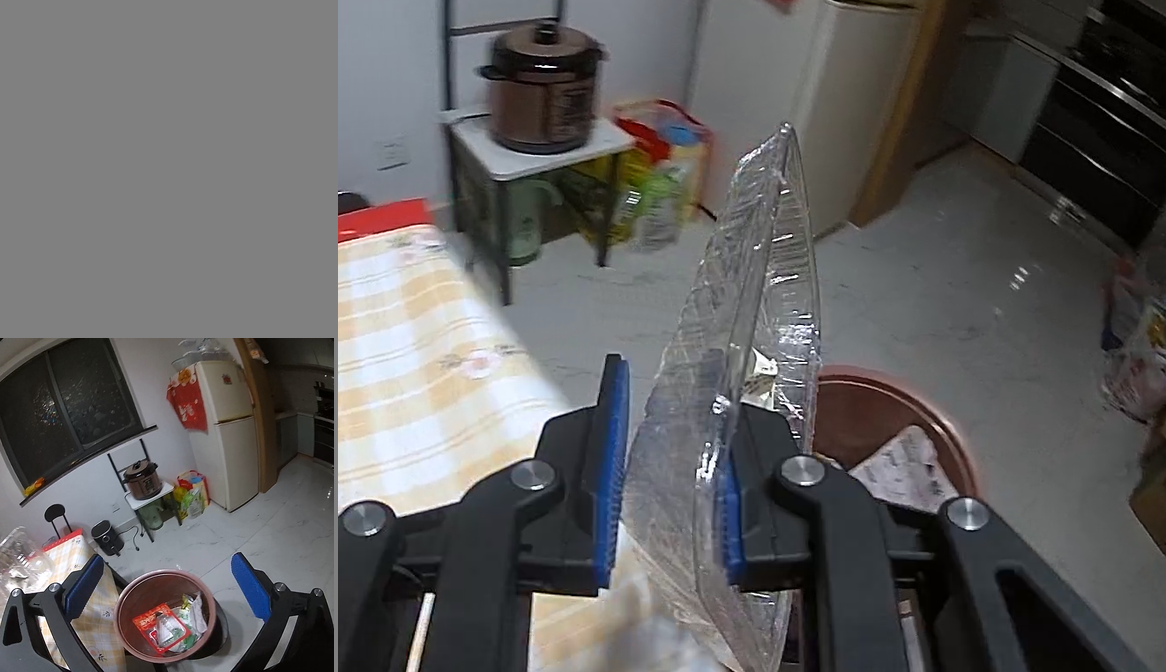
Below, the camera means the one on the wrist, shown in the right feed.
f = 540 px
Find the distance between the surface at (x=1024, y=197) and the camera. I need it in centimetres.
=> 270.4
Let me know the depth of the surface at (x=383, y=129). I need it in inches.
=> 43.4
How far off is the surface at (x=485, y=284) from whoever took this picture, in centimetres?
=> 137.2
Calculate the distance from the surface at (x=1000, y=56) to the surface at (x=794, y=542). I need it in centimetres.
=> 313.9
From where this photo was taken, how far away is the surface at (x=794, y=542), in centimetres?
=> 7.5
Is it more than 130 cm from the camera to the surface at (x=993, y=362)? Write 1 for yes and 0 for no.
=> 1
